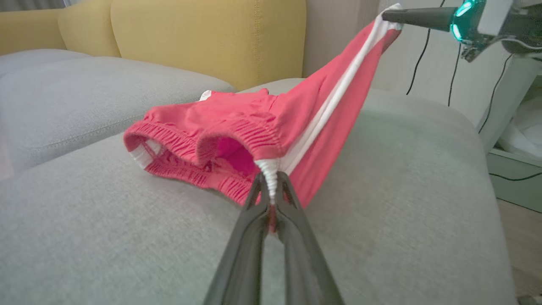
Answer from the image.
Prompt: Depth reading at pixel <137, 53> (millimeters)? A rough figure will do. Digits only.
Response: 1115

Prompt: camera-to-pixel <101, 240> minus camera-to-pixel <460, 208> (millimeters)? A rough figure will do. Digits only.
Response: -46

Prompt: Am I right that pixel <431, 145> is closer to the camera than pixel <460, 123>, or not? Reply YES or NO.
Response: YES

